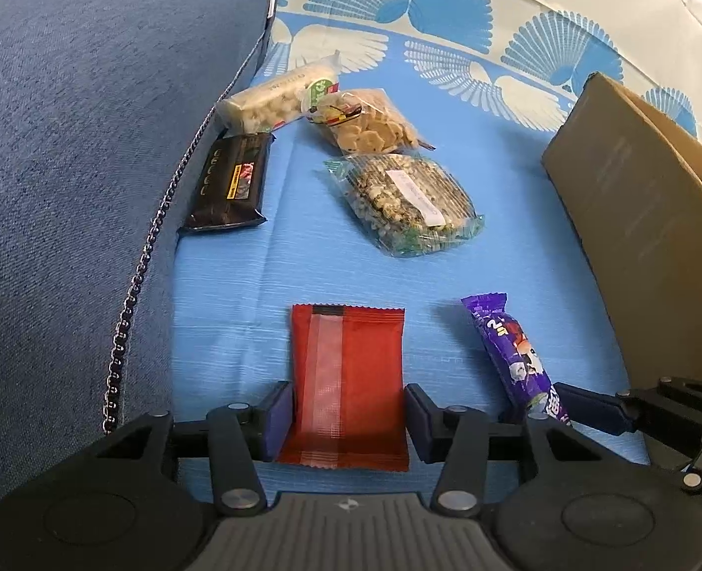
The vector from the granola pack at (405, 199) to the cracker bag at (366, 124) has a length of 85 mm.
The vector from the blue cloth at (311, 268) to pixel (311, 294) has a length of 19 mm.
The vector from the dark blue cushion at (64, 169) to pixel (439, 249) has a length of 214 mm.
The vector from the red snack packet at (346, 368) to the open cardboard box at (633, 218) has a length of 252 mm.
